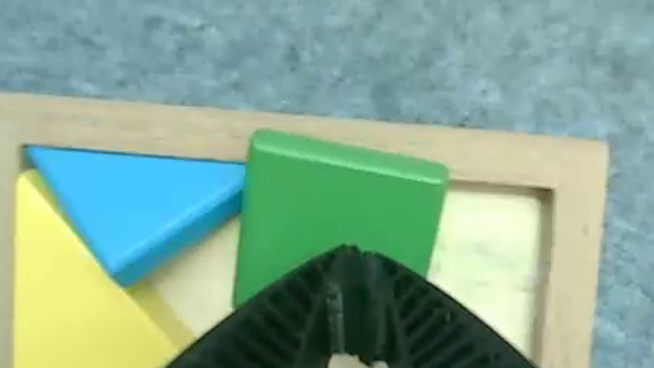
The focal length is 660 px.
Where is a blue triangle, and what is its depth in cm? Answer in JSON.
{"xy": [135, 200], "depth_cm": 12.7}
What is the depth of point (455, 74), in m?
0.132
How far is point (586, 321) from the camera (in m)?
0.131
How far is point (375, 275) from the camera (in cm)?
11.3
